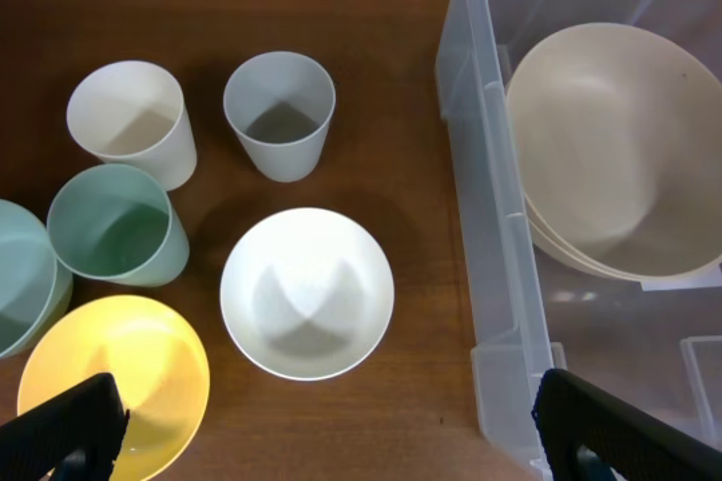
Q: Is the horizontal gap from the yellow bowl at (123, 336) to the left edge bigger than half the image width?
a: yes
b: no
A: b
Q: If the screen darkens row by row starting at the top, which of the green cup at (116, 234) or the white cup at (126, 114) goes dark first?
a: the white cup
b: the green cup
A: a
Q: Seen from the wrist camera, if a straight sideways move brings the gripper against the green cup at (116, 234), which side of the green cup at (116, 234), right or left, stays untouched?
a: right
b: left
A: b
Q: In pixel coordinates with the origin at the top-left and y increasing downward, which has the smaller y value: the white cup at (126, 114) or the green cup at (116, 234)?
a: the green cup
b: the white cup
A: b
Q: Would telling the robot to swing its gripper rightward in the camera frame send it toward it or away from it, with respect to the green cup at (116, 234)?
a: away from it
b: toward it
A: a
